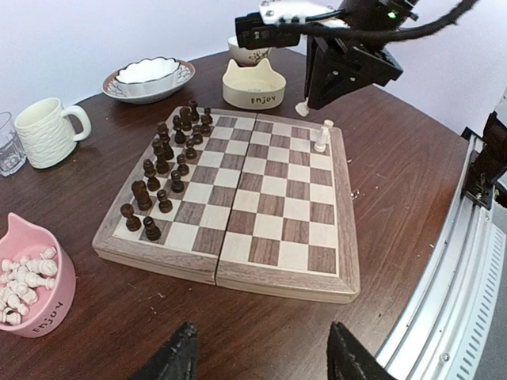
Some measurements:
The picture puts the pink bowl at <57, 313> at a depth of 0.199 m.
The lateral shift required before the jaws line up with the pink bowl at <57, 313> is 0.207 m left.
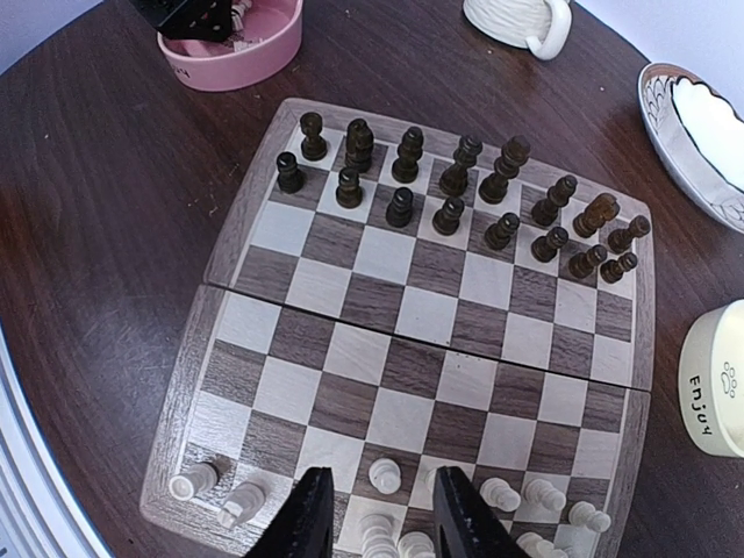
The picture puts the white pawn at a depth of 0.175 m.
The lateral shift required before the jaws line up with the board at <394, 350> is 0.007 m right.
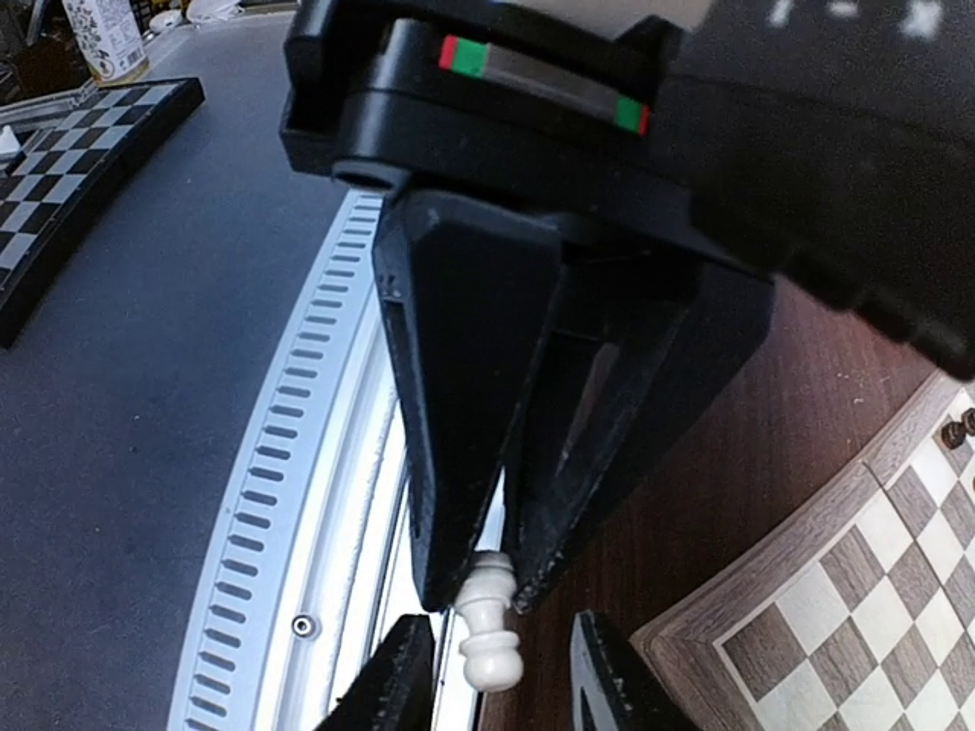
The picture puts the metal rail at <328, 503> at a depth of 0.215 m.
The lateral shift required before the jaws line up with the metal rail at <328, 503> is 0.076 m left.
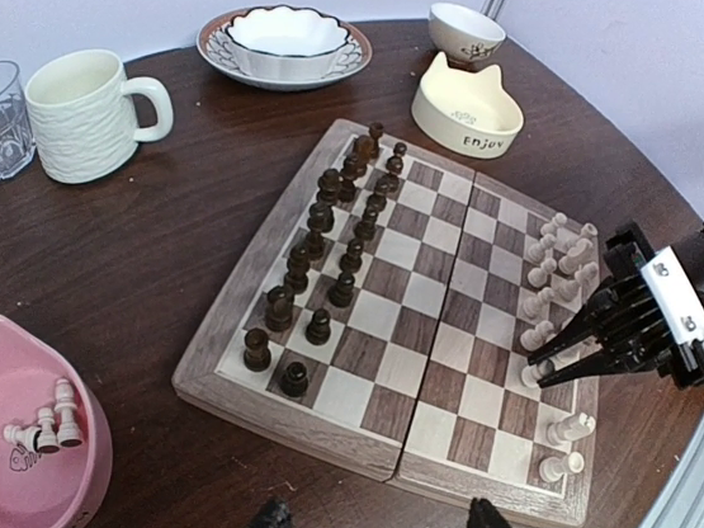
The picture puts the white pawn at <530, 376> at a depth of 0.286 m.
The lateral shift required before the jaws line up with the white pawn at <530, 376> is 0.107 m right.
